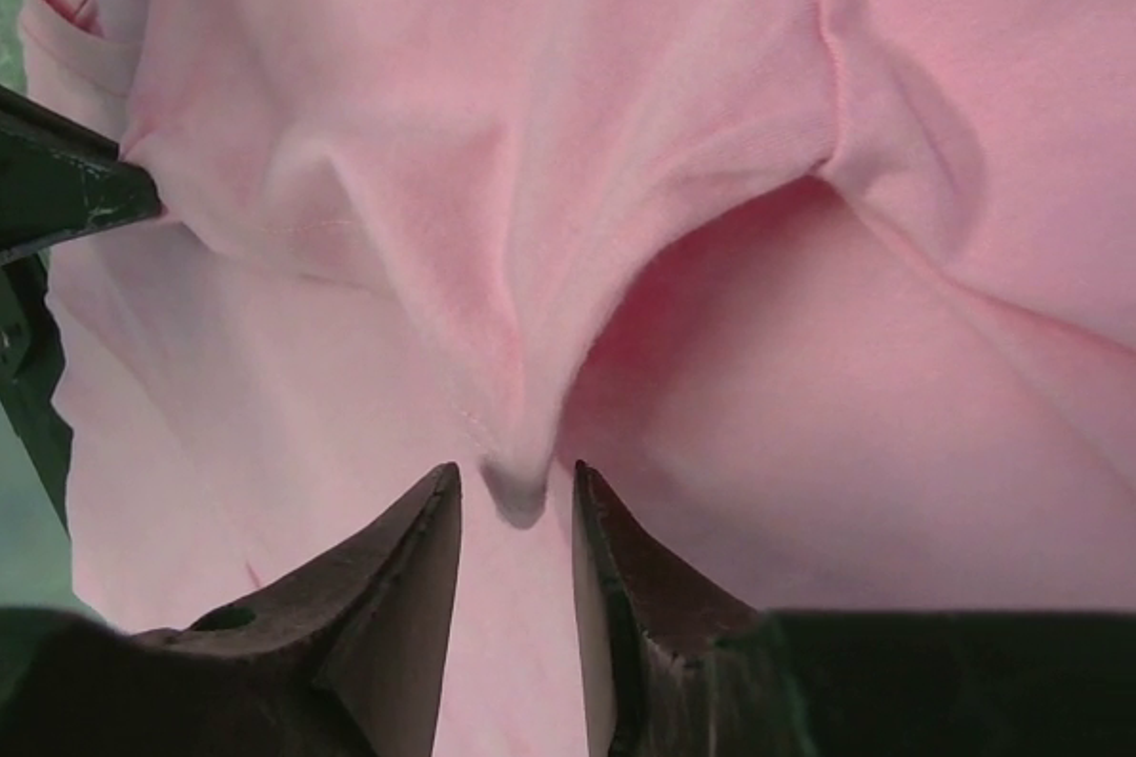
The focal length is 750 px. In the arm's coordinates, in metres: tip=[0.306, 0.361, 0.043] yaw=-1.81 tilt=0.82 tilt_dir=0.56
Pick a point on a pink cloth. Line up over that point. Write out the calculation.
Pink cloth: pixel (751, 225)
Spot straight below the gripper: (514, 482)
Gap right in the image ≈ 0.036 m
Gap up in the image ≈ 0.051 m
Image right, in the arm's axes = (cos(yaw), sin(yaw)) = (cos(-1.81), sin(-1.81)) = (-0.237, -0.972)
Image up, in the arm's axes = (-sin(yaw), cos(yaw)) = (0.972, -0.237)
Move = gap right × image right + gap up × image up = 0.036 × (-0.237, -0.972) + 0.051 × (0.972, -0.237) = (0.041, -0.047) m
Target = tip + move = (0.306, 0.361) + (0.041, -0.047) = (0.347, 0.314) m
Length of the move = √(0.041² + (-0.047)²) = 0.062 m
Lined up before the move (within 0.02 m)? 0.062 ≥ 0.02, so no
